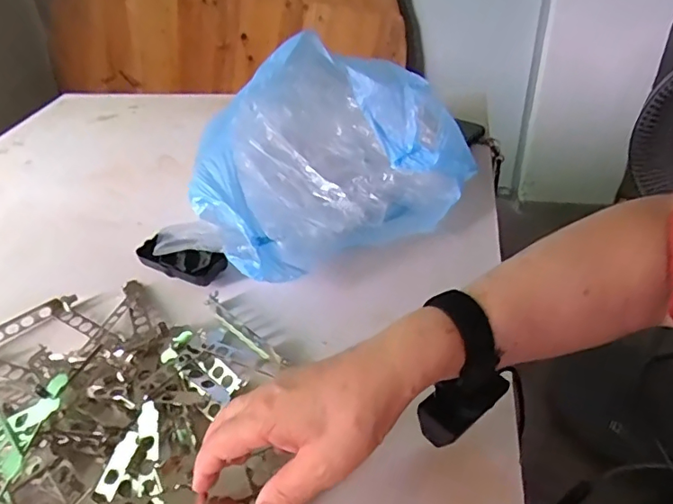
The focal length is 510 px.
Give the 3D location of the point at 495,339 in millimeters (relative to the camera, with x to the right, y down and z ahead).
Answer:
(104, 57, 334)

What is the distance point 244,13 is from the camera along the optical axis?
4.975ft

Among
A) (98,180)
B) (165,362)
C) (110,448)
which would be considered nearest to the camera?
(110,448)

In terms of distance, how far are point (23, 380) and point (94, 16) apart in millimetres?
1360

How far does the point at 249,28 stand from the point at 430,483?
1.47 meters

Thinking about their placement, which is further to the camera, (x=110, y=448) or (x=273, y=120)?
(x=273, y=120)

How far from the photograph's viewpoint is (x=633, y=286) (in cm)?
33.4

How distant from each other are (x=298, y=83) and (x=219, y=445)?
0.49 metres

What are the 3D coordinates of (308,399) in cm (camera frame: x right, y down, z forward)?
(-1.7, 8.9, 30.9)

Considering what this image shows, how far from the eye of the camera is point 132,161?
84.9 cm

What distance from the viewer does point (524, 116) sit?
2143 mm

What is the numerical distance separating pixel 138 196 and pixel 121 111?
0.33 meters

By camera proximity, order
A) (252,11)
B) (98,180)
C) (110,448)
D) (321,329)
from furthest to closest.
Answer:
(252,11), (98,180), (321,329), (110,448)

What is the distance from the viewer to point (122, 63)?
156.4 cm

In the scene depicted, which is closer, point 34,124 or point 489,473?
point 489,473

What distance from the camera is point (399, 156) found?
1.937 ft

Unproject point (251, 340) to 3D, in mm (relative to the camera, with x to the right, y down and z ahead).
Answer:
(-85, 89, 514)

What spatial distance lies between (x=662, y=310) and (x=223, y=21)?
148.5cm

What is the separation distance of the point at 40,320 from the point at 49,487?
0.21 m

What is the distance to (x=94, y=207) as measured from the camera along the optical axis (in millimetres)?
749

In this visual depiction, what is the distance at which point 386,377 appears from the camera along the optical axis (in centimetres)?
30.2

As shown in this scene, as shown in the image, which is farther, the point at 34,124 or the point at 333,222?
the point at 34,124

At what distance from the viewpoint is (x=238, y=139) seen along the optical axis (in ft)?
2.05
